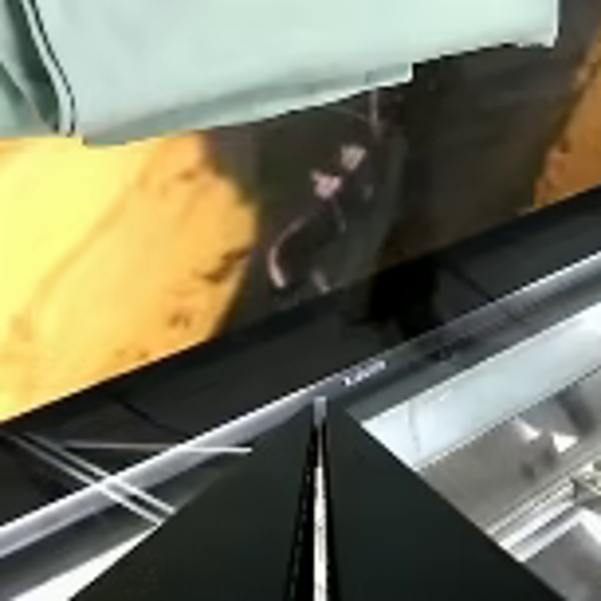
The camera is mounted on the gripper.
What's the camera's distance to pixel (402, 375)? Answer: 52.0 centimeters
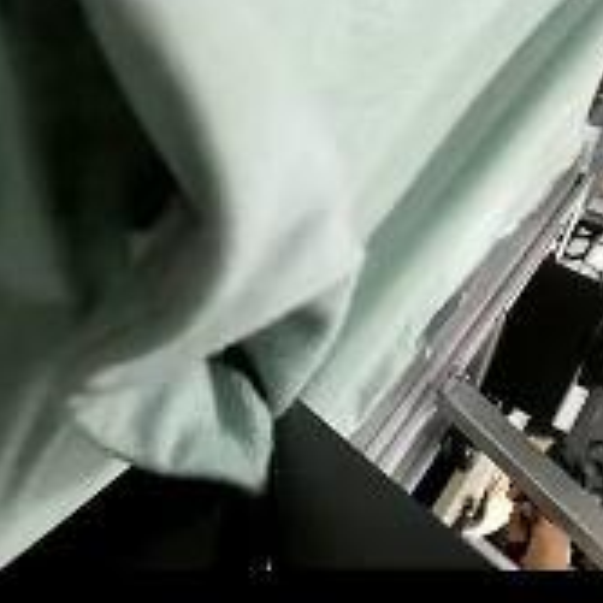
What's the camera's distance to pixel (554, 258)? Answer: 81.3 centimeters
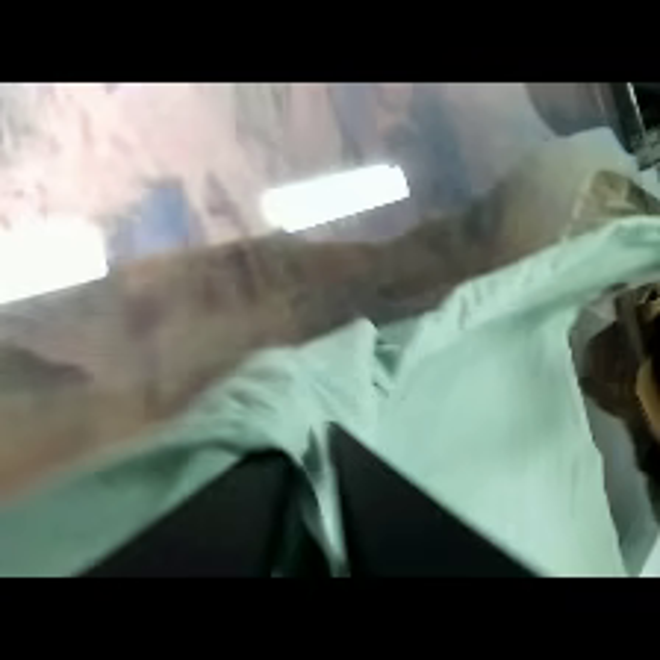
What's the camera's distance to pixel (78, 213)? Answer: 33.3 centimeters
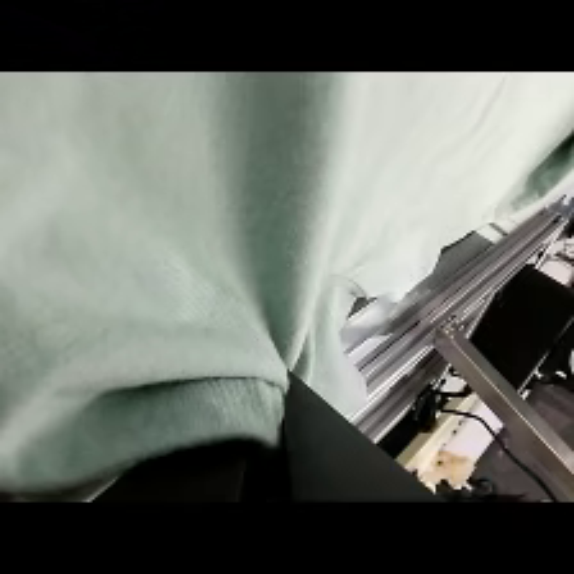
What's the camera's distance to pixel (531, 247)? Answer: 67.2 centimeters
